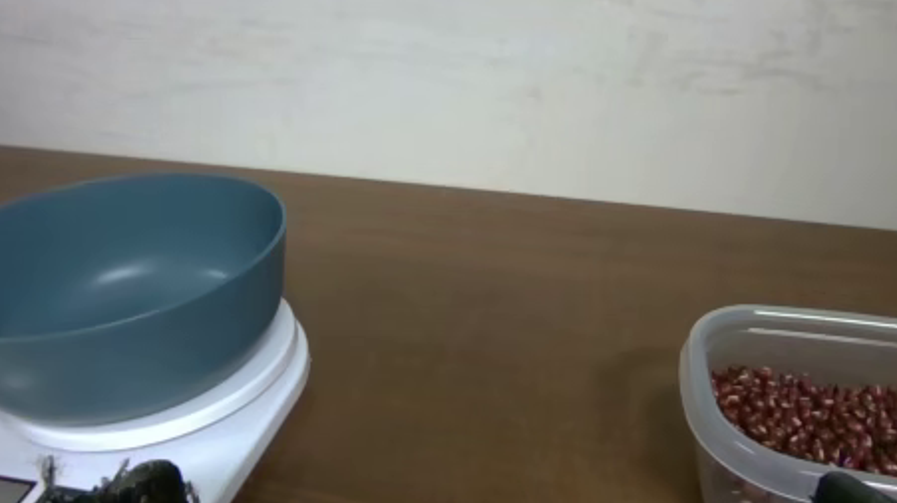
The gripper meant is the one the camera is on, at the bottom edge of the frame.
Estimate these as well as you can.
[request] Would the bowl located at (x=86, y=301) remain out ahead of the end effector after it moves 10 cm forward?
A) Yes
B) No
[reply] A
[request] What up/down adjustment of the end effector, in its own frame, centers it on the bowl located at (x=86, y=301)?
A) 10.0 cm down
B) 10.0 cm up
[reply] A
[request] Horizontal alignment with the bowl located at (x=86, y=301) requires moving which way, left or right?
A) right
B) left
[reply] B
